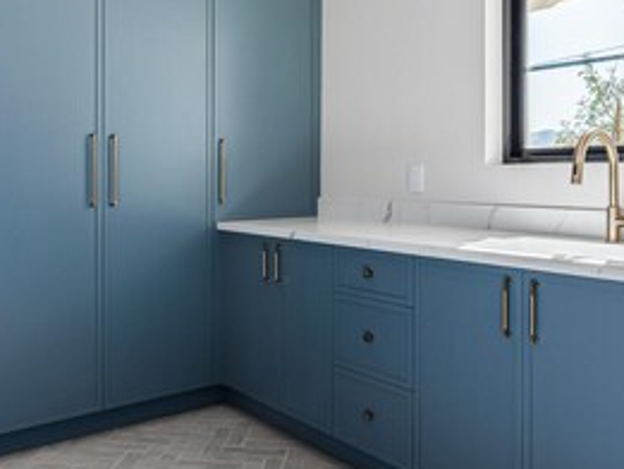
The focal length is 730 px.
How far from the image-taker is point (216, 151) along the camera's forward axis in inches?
137

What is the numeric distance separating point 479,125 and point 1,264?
2020mm

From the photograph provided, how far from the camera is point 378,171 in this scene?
139 inches

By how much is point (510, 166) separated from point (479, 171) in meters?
0.16

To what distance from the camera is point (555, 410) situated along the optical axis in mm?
2072

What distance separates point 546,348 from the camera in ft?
6.84

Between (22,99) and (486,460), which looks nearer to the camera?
(486,460)

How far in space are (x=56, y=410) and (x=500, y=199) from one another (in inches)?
80.1

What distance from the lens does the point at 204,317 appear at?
352 centimetres

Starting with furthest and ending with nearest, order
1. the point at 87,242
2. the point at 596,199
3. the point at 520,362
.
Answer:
the point at 87,242
the point at 596,199
the point at 520,362

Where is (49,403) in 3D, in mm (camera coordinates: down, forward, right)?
(690, 3073, -1088)

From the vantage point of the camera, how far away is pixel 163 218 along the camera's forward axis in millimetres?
3342

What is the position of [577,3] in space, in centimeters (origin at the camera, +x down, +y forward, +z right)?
(-90, 278, 104)

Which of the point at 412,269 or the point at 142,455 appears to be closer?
the point at 412,269

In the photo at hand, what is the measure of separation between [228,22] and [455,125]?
1.22 m

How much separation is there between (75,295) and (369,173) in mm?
1483

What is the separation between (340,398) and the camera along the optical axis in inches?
113

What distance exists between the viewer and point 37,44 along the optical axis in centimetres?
290

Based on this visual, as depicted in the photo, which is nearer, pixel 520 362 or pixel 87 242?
pixel 520 362

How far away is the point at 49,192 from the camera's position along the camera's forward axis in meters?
2.99

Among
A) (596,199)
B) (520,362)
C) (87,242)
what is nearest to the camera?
(520,362)

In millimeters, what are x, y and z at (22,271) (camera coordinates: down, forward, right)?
(143, 2957, -1166)

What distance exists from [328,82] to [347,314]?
1499 millimetres
